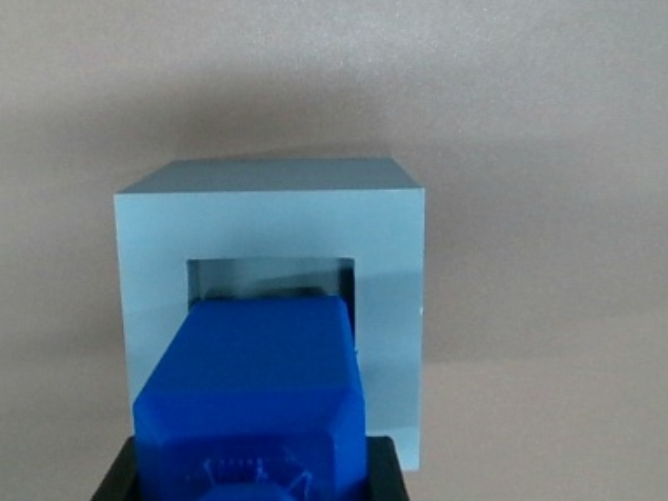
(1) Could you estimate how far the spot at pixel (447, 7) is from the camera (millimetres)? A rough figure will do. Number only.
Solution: 260
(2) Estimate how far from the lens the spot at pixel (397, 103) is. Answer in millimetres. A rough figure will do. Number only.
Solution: 268
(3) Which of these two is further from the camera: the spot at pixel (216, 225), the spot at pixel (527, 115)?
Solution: spot at pixel (527, 115)
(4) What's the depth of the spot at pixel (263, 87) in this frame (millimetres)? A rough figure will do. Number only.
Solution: 265
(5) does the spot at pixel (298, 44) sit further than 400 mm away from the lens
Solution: nope
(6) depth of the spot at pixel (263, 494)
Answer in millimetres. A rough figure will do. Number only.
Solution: 123
